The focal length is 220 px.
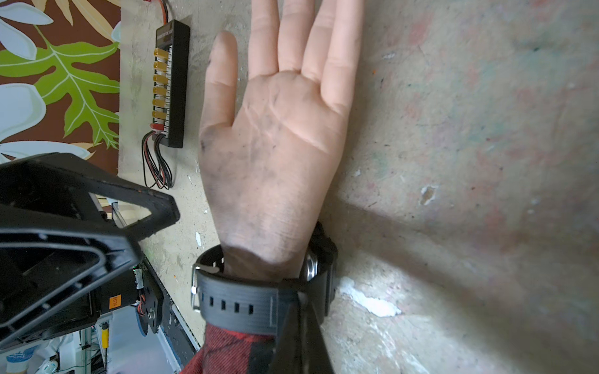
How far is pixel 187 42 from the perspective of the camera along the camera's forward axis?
27.0cm

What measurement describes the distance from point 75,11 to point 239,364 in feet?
2.408

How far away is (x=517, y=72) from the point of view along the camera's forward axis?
0.087m

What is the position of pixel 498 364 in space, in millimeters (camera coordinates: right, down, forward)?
(84, 70, 92)

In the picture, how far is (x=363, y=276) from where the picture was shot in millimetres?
131

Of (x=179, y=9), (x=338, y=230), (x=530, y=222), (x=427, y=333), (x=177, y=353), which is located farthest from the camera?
(x=177, y=353)

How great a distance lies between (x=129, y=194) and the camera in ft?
0.402

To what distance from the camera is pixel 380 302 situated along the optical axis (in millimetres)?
125

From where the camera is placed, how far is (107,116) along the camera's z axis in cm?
55.7

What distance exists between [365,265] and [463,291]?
47mm

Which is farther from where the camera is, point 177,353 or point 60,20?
point 60,20

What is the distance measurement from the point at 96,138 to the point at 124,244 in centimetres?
64.9

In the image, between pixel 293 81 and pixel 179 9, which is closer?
pixel 293 81

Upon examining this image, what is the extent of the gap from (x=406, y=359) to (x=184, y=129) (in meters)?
0.312

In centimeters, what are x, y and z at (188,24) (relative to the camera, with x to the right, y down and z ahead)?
(-13.8, -18.8, 27.3)

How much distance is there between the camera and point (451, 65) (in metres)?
0.100

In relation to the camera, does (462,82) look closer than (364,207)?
Yes

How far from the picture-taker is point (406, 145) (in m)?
0.114

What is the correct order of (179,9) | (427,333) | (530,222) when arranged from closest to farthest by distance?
(530,222) → (427,333) → (179,9)

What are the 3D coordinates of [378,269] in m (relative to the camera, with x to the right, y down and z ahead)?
(0.045, 0.044, 0.125)

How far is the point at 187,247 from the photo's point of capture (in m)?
0.296

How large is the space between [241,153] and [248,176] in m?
0.013

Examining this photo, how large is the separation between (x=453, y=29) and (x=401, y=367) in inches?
6.28
